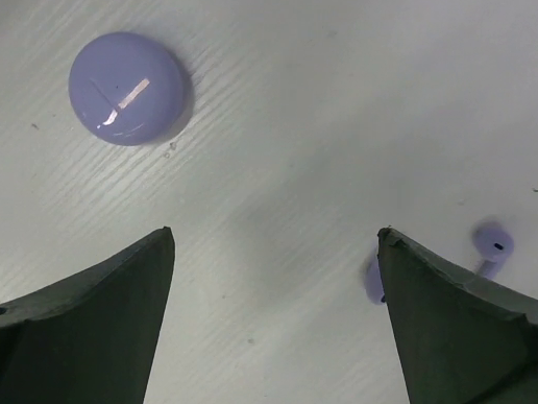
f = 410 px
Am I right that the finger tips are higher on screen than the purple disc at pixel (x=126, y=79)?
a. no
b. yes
a
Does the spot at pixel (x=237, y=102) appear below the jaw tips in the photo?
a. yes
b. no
b
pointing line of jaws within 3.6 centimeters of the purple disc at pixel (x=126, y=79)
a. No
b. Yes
a
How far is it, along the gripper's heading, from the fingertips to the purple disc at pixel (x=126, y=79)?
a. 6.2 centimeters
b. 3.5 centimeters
a
